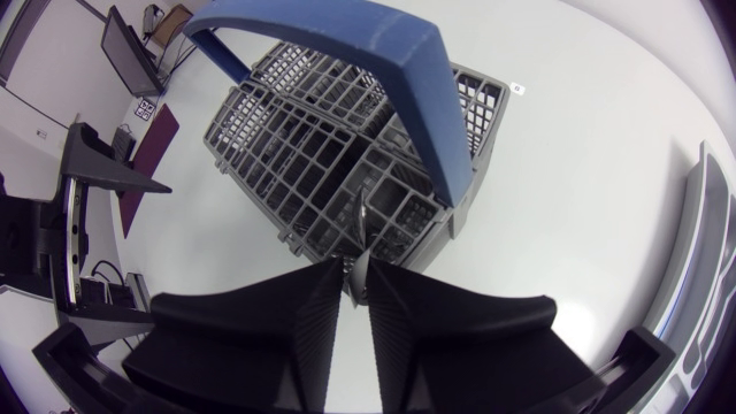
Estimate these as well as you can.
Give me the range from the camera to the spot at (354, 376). 21.4cm
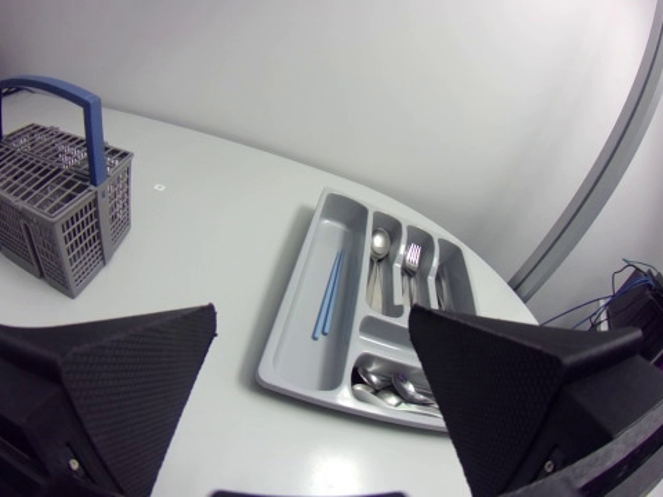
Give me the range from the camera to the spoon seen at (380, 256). 52.3cm
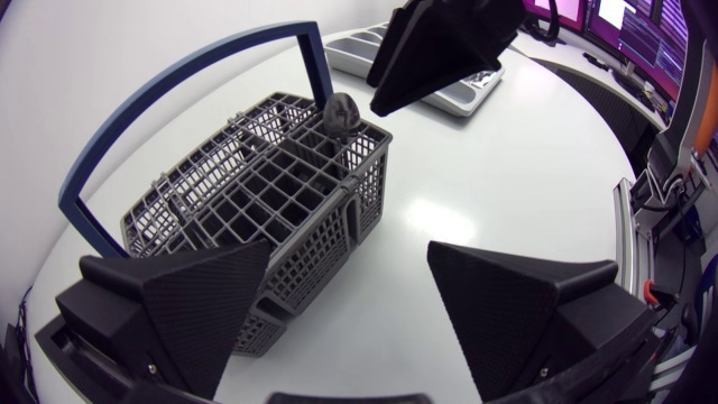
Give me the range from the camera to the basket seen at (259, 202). 16.7cm
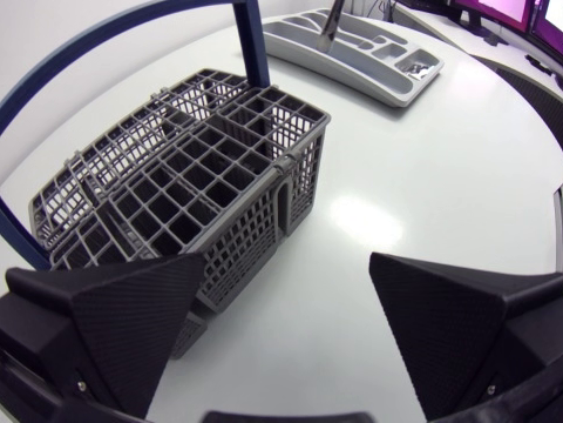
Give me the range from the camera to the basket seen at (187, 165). 16.9cm
